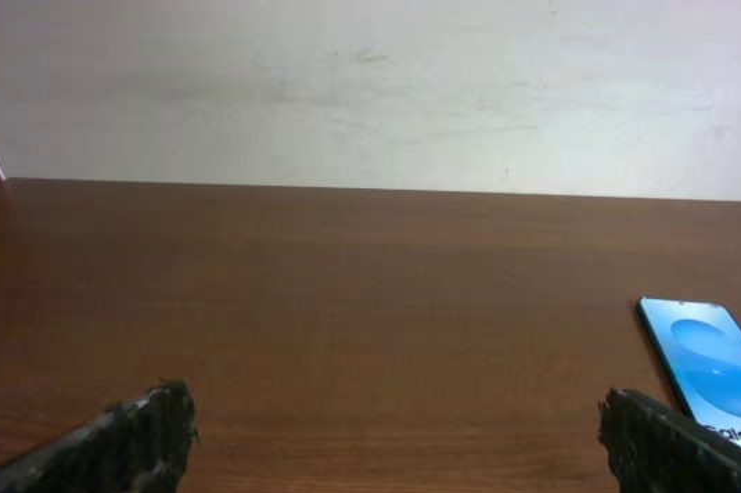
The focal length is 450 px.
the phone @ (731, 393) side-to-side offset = Right 0.232 m.
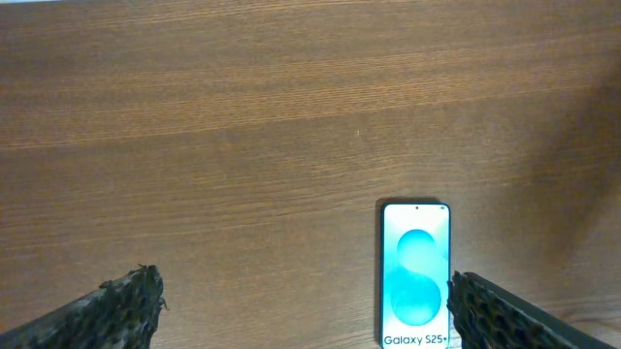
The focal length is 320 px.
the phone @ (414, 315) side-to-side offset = Right 0.112 m.
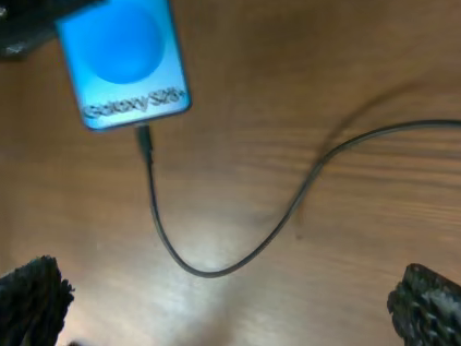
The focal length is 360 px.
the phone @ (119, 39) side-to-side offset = Left 0.081 m.
